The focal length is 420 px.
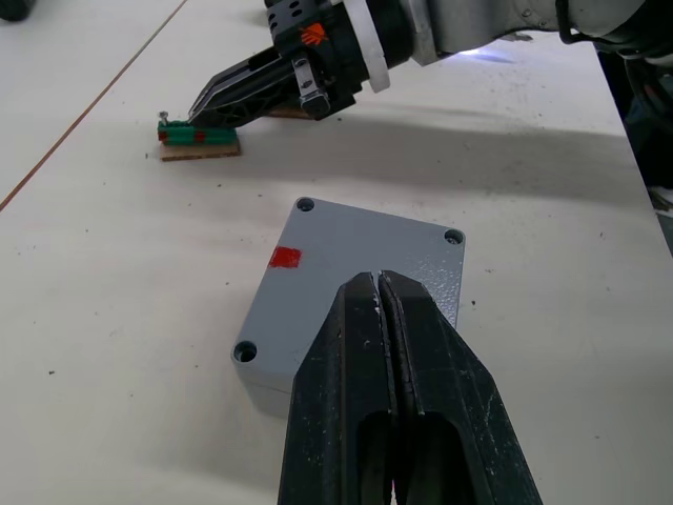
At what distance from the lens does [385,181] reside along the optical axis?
253 millimetres

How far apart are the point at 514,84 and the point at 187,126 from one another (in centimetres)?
25.1

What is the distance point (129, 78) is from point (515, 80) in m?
0.309

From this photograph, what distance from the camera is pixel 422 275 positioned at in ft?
0.484

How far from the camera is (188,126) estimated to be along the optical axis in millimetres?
266

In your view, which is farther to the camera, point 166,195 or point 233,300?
point 166,195

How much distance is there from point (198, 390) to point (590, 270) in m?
0.205

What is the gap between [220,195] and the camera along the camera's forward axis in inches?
9.67

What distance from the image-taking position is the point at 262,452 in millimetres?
161

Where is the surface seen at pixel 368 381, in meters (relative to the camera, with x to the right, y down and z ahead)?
(0.005, 0.019, 0.062)

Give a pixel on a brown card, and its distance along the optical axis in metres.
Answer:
(202, 152), 0.265 metres

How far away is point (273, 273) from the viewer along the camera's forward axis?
15.1cm

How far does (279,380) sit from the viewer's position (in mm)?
134

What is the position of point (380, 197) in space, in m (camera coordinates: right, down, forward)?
(0.025, -0.032, 0.245)

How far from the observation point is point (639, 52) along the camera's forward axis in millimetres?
233

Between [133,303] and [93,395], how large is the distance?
45 millimetres

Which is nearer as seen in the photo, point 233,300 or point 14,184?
point 233,300

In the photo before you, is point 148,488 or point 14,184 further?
point 14,184
